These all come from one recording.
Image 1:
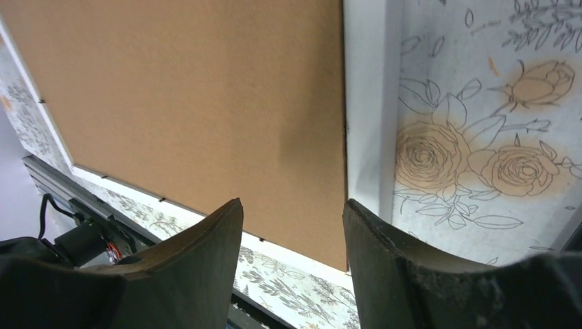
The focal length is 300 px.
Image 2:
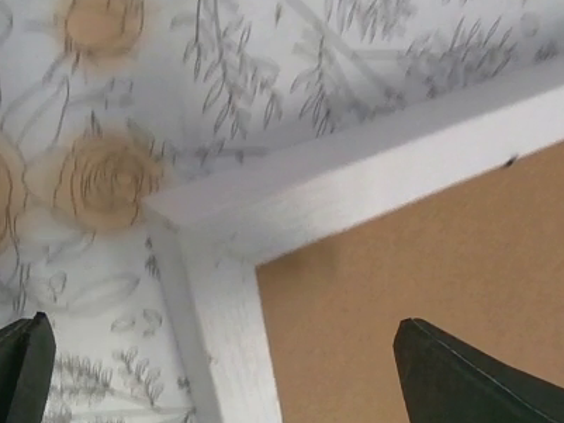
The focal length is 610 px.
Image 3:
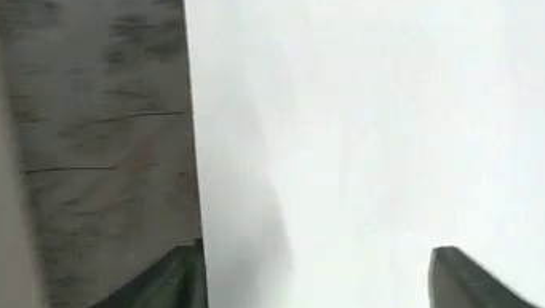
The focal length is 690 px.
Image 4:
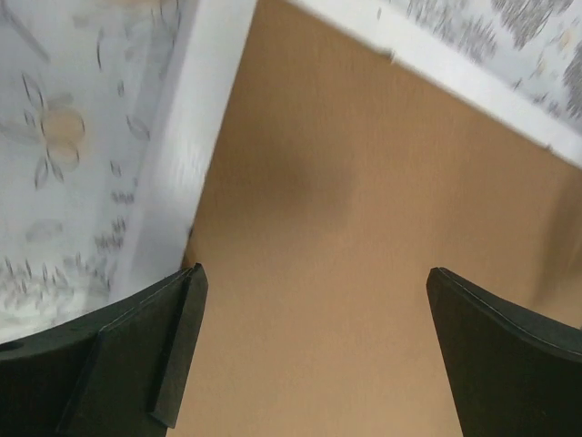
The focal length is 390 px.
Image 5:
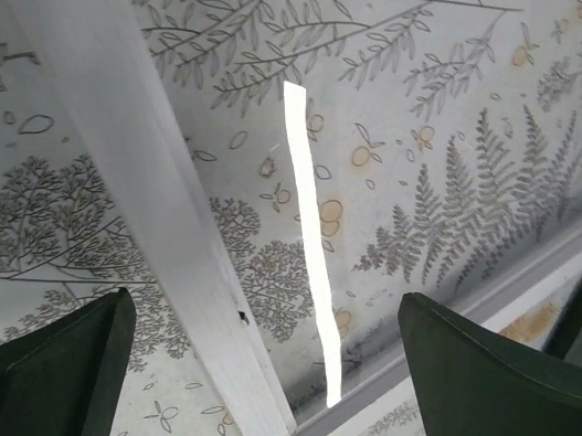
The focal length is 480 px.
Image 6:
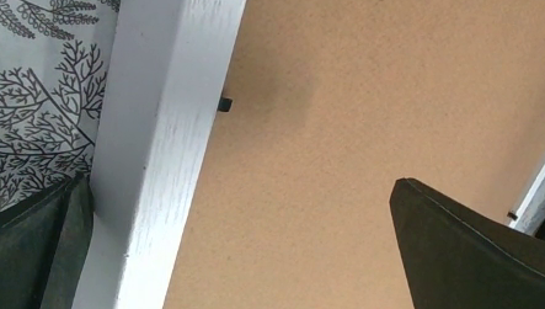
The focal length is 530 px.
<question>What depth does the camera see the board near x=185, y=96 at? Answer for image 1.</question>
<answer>about 0.223 m</answer>
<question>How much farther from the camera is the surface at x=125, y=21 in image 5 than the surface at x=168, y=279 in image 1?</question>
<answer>0.057 m</answer>
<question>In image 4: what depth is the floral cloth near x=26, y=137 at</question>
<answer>about 0.140 m</answer>
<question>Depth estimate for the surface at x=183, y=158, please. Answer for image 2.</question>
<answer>about 0.159 m</answer>
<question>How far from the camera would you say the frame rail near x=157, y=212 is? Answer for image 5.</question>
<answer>about 0.140 m</answer>
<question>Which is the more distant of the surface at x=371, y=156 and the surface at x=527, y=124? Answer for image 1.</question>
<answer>the surface at x=371, y=156</answer>
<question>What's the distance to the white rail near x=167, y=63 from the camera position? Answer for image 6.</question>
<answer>about 0.116 m</answer>
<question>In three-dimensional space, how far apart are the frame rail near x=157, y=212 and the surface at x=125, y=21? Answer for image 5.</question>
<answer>about 0.052 m</answer>
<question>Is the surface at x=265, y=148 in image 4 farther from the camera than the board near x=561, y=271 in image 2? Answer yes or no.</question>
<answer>no</answer>
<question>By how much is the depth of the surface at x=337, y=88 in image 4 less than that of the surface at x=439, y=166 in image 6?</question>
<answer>0.086 m</answer>
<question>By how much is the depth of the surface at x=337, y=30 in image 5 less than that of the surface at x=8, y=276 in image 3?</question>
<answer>0.088 m</answer>
